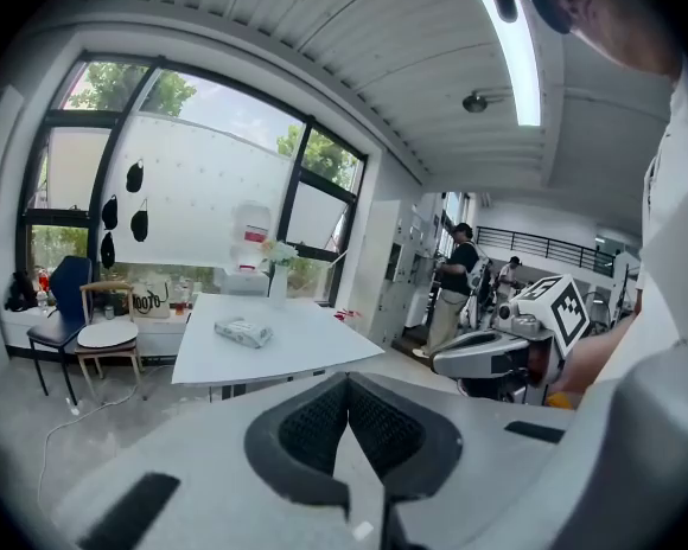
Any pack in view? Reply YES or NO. YES
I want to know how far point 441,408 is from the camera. approx. 0.06 meters
